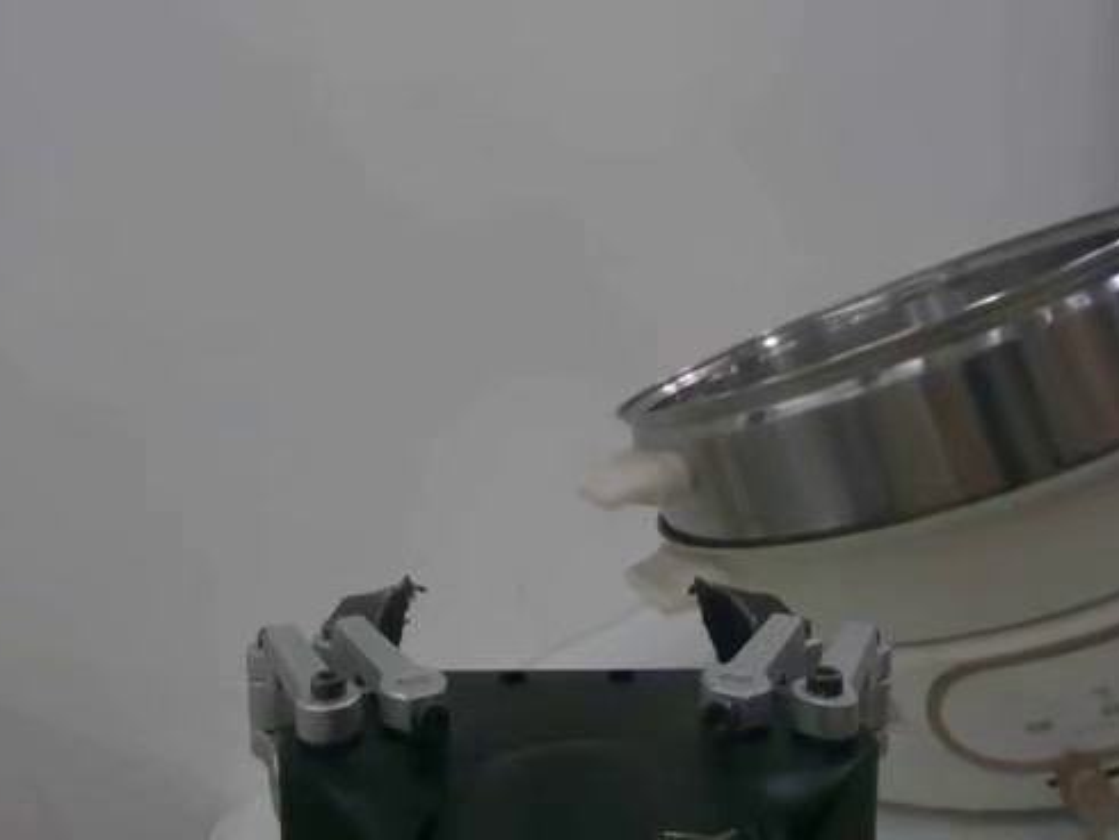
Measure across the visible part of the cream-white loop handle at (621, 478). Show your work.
True span ≈ 5.4 cm
Opposite edges: (585, 481), (689, 475)
Span in the image = √((689 - 585)² + (481 - 475)²) = 104 px
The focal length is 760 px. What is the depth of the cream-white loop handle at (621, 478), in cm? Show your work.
Distance from the camera = focal length · true span / span in the image = 760 · 5.4 / 104 = 39.5 cm
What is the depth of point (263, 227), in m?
0.645
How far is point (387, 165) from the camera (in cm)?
66.6
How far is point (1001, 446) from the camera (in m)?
0.285
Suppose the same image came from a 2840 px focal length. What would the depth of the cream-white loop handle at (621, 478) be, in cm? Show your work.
Distance from the camera = focal length · true span / span in the image = 2840 · 5.4 / 104 = 147.5 cm
